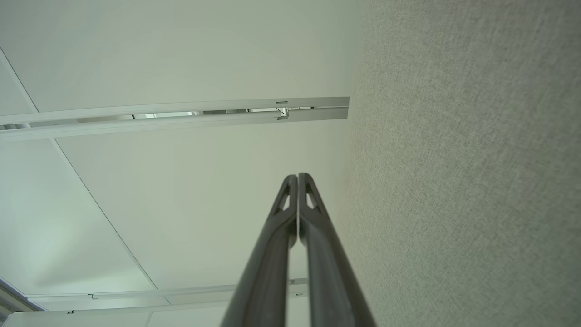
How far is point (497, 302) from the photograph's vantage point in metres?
0.134

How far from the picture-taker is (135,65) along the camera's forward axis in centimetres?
62.3

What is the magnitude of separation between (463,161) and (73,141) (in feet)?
3.293

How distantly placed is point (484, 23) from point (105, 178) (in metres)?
1.044

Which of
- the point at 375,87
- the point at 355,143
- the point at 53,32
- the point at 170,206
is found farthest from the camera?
the point at 170,206

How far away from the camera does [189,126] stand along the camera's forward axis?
718 millimetres

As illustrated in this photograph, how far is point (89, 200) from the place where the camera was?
84.4cm

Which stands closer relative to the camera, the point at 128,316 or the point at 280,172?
the point at 280,172

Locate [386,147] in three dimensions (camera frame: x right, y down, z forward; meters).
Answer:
(0.112, -0.016, 0.260)

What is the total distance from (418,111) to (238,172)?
0.710m

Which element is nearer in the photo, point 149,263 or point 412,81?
point 412,81

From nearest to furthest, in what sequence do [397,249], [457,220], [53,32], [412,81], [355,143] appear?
1. [457,220]
2. [412,81]
3. [397,249]
4. [355,143]
5. [53,32]

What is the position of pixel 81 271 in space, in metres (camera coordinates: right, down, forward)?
(-1.043, 0.552, 1.075)

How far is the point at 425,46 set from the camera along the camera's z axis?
18.3 centimetres

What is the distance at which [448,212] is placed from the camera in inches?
6.65

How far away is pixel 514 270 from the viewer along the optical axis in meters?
0.123

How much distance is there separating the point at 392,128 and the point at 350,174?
0.575ft

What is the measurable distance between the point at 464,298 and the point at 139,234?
1.136 meters

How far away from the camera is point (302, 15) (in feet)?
1.920

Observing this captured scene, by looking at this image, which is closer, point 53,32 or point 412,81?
point 412,81

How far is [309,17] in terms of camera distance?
58.9 centimetres

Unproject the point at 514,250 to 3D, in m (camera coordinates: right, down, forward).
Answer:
(0.130, 0.051, 0.122)

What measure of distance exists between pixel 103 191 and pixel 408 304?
102.2cm
